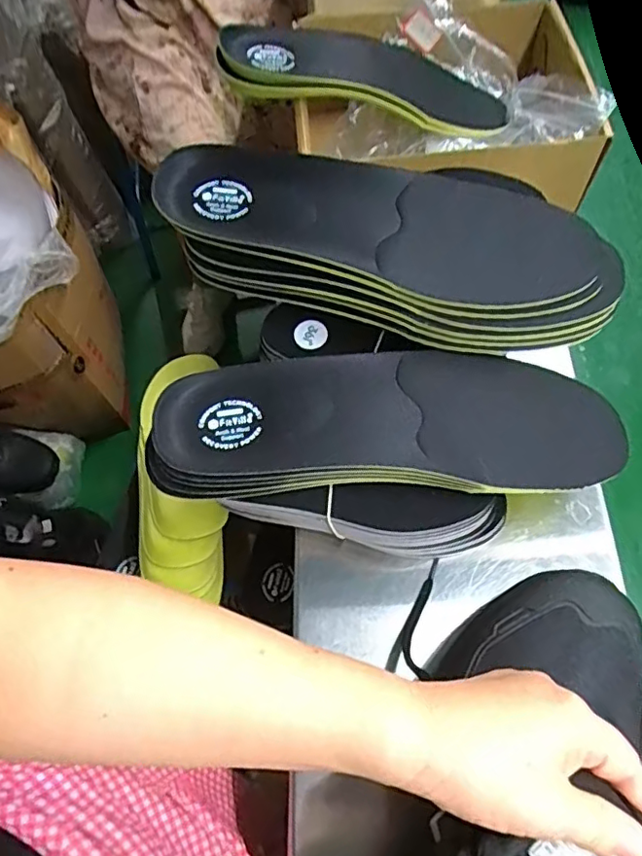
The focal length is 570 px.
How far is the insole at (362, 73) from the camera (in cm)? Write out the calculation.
Edge pixels: (216, 51), (506, 106)
Physical size ≈ 26.6 cm
Size in the image = √((506 - 216)² + (106 - 51)²) = 295 px
Distance = focal length · physical size / size in the image = 570 · 26.6 / 295 = 51.4 cm
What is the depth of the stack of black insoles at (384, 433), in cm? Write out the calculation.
Edge pixels: (148, 439), (624, 427)
Physical size ≈ 32.1 cm
Size in the image = √((624 - 148)² + (439 - 427)²) = 476 px
Distance = focal length · physical size / size in the image = 570 · 32.1 / 476 = 38.4 cm
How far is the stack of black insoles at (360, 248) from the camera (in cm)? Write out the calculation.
Edge pixels: (153, 195), (620, 299)
Physical size ≈ 34.3 cm
Size in the image = √((620 - 153)² + (299 - 195)²) = 478 px
Distance = focal length · physical size / size in the image = 570 · 34.3 / 478 = 40.9 cm
